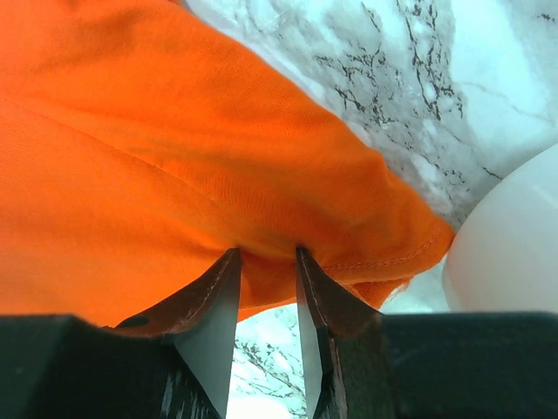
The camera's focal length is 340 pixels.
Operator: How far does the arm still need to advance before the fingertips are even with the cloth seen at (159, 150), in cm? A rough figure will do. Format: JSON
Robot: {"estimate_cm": 3}
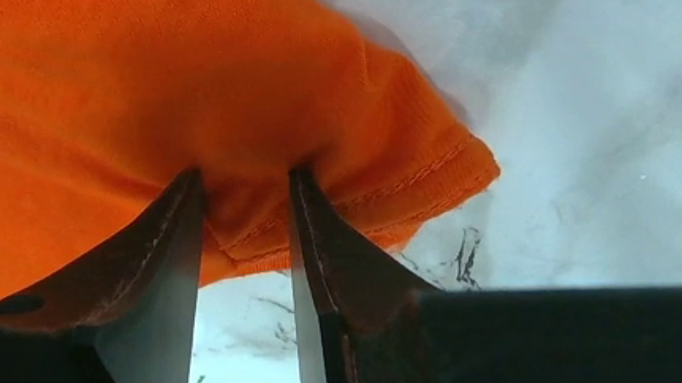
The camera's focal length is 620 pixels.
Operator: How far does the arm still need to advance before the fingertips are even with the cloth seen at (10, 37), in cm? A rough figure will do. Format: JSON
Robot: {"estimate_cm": 1}
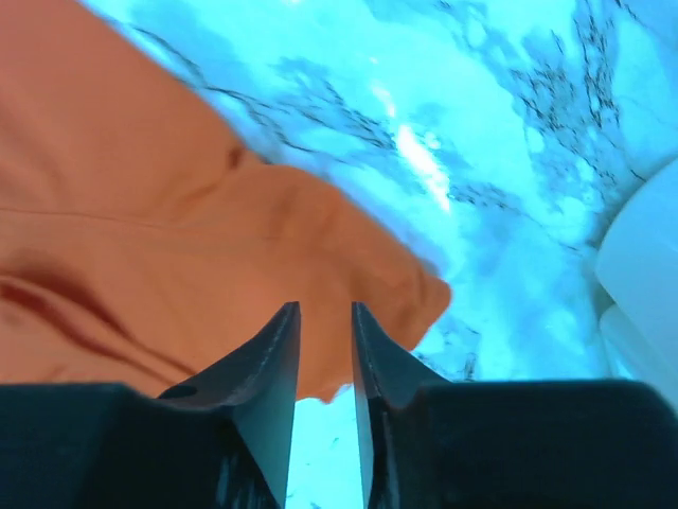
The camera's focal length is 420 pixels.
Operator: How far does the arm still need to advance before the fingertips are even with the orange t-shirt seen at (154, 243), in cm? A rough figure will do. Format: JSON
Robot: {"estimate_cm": 5}
